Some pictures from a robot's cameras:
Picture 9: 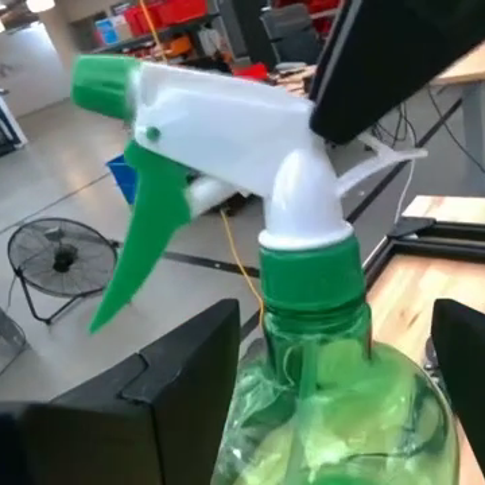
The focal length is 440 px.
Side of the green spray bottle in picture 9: right.
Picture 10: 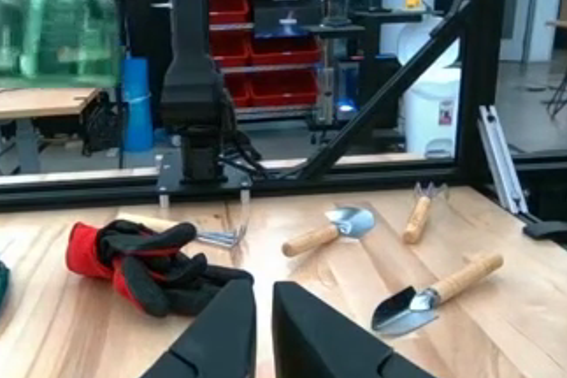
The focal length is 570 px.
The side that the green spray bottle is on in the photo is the left.
